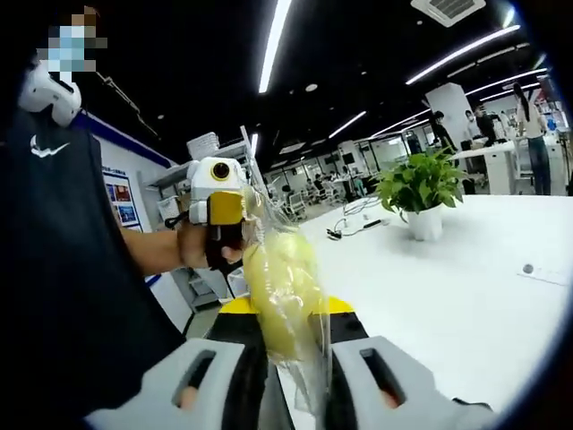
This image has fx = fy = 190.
dist the potted plant at pixel <421, 193> to point <364, 72>: 3.54 m
measured depth of the potted plant at pixel <421, 193>: 0.45 m
real distance point <345, 207> to point <201, 257>: 1.58 m
point <211, 299> to point <216, 301> dist: 0.22 m
point <177, 192> or point <201, 257> nearer camera: Point <201, 257>
